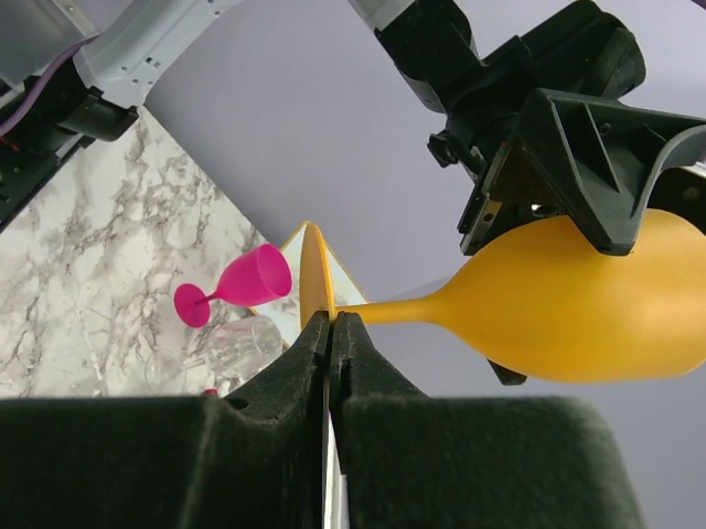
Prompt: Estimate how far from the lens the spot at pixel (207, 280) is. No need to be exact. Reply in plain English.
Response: 748 mm or so.

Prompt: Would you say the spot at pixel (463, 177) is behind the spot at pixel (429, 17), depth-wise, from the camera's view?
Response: yes

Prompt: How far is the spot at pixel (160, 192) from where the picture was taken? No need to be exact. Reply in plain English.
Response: I'd estimate 717 mm.

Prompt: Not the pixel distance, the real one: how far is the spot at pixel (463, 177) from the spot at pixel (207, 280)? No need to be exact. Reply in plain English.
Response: Around 553 mm, point to point.

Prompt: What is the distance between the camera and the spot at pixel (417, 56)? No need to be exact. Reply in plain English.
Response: 315 mm, roughly.

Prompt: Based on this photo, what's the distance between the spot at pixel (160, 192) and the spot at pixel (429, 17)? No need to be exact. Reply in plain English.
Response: Straight line: 557 mm.

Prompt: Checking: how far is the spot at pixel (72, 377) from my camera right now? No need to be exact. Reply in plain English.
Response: Around 481 mm.

